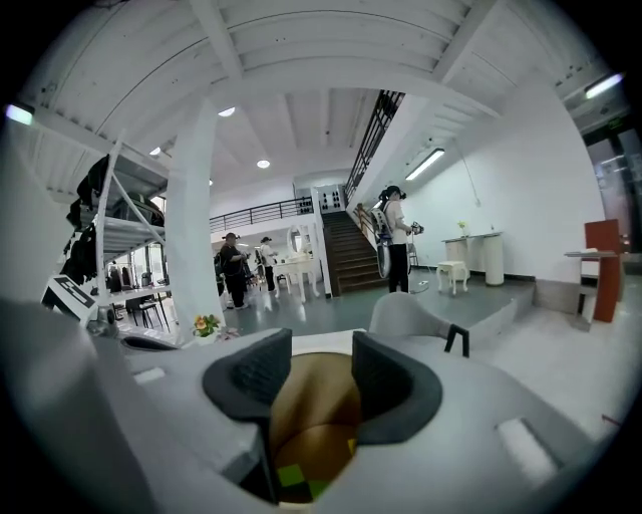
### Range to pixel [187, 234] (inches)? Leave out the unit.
28.8

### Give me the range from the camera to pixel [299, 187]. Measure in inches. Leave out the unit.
246.4

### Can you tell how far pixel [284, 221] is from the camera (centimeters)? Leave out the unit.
595.7

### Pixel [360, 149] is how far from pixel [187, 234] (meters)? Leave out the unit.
4.543

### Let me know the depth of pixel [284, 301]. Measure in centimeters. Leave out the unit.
289.1

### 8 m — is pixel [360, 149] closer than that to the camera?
yes

